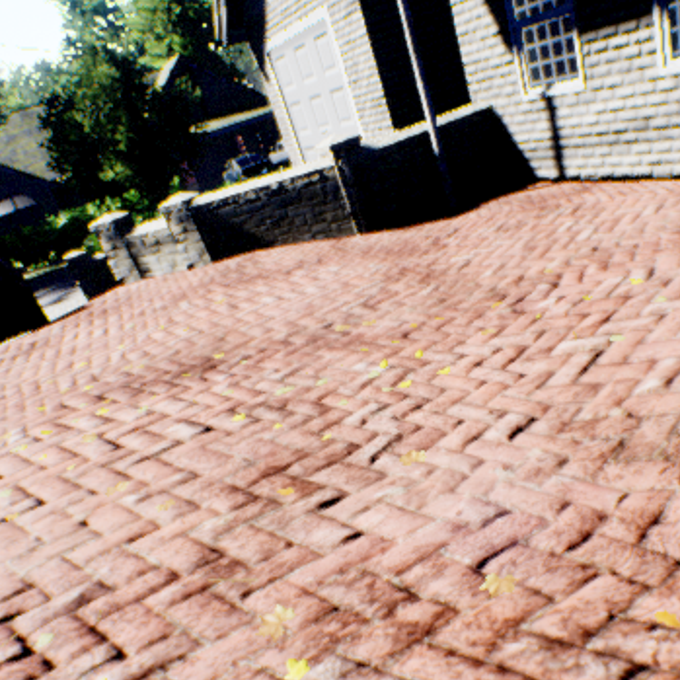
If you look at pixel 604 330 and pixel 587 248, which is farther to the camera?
pixel 587 248

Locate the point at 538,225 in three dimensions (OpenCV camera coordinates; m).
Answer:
(2.04, -1.14, 6.35)

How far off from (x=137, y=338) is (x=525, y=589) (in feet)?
16.6

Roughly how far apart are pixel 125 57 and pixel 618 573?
20721 mm

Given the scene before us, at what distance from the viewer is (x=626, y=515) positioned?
230 centimetres

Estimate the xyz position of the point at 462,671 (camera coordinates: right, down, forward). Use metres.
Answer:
(0.40, 1.07, 1.88)

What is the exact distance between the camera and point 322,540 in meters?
2.69

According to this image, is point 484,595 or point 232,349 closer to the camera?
point 484,595

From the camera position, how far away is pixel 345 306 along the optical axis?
18.3ft

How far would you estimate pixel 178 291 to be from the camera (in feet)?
25.6

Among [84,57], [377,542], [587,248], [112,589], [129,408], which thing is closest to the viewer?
[377,542]

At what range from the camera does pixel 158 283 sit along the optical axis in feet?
28.7

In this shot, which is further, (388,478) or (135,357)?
(135,357)

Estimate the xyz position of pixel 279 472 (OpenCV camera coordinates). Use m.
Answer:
(-0.31, 0.72, 3.30)

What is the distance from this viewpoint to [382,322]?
16.4 ft

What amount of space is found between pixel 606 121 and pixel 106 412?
5.91 metres

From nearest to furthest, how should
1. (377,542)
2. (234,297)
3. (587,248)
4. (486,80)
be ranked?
(377,542)
(587,248)
(234,297)
(486,80)

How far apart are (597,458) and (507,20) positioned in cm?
660

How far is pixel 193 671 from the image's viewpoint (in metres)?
2.22

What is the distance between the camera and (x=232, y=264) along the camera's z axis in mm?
8197

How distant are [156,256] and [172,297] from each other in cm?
173

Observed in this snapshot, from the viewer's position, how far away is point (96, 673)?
2353 millimetres

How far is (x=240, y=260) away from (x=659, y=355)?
5.89 m
